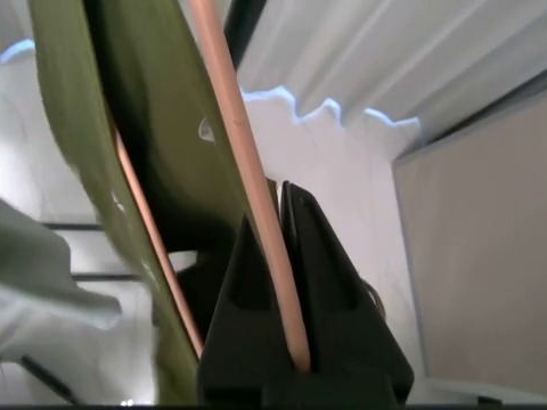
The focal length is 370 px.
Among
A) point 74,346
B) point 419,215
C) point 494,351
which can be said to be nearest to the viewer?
point 74,346

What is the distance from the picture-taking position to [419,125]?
1.655 m

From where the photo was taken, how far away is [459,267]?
49.29 inches

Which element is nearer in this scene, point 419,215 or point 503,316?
point 503,316

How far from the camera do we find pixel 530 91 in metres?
1.232

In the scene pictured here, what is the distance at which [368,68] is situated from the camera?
1.233 meters

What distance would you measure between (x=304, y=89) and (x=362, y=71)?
216 mm

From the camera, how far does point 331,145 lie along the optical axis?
1466 mm

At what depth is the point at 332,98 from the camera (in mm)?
1405

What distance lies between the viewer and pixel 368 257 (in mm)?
1379

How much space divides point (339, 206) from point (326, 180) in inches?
4.32

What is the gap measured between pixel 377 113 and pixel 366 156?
0.204m

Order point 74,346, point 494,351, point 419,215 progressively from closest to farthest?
point 74,346 → point 494,351 → point 419,215

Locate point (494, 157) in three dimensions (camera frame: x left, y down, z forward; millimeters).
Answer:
(-686, -148, 1189)

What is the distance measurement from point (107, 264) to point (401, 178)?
1138 millimetres

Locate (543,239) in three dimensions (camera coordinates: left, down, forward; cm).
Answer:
(-73.1, 9.4, 104.3)

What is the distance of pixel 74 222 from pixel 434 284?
1198 mm

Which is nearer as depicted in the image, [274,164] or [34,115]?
[34,115]

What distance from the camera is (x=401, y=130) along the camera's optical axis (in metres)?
1.617

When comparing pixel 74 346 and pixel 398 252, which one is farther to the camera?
pixel 398 252

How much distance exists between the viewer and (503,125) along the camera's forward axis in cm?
117.0

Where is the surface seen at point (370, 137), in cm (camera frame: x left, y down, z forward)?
(-39.7, -28.2, 154.7)

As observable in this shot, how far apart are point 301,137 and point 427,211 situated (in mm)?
541
